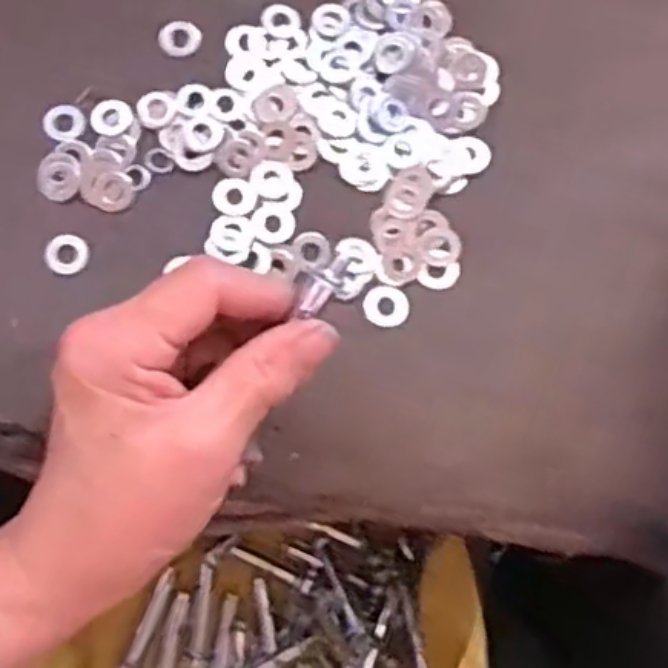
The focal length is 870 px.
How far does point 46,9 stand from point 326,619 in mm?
319

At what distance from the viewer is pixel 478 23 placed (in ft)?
1.26

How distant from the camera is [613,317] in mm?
360

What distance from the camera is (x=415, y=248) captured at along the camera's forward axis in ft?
1.21

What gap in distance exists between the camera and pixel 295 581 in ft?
1.54

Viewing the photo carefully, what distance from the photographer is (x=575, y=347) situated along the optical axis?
36.0 cm

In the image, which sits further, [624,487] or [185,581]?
[185,581]

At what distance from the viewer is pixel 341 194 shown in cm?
36.7

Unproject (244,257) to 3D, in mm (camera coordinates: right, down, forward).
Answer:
(-37, -32, 355)

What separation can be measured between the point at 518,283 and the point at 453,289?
0.03 m

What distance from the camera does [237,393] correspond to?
276 mm

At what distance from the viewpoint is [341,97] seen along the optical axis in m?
0.37

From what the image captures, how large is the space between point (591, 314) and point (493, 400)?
51mm

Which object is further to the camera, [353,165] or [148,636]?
[148,636]

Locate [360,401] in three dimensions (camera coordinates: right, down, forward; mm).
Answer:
(9, 26, 362)

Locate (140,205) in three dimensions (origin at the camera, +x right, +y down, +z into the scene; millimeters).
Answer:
(-80, -54, 352)

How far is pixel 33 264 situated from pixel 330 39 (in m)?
0.16

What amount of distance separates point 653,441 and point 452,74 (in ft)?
0.54

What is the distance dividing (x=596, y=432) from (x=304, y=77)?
0.18 meters

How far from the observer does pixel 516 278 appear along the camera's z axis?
36.8 centimetres

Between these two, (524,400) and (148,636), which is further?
(148,636)
